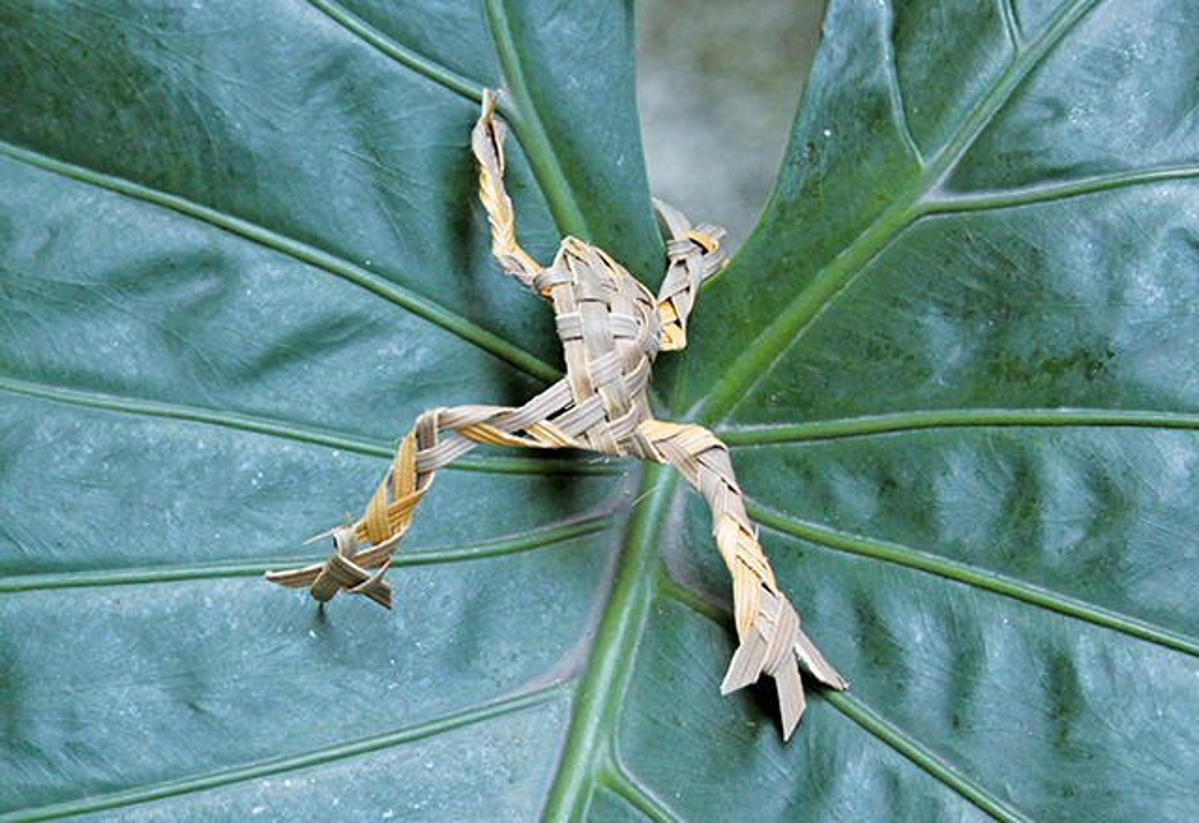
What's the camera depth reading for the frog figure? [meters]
0.341
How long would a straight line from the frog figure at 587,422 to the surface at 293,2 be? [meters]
0.135
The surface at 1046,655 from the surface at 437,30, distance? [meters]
0.222
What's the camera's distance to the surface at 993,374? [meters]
0.381
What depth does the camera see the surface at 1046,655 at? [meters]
0.370
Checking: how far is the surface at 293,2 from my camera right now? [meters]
0.376
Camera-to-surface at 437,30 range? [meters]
0.382
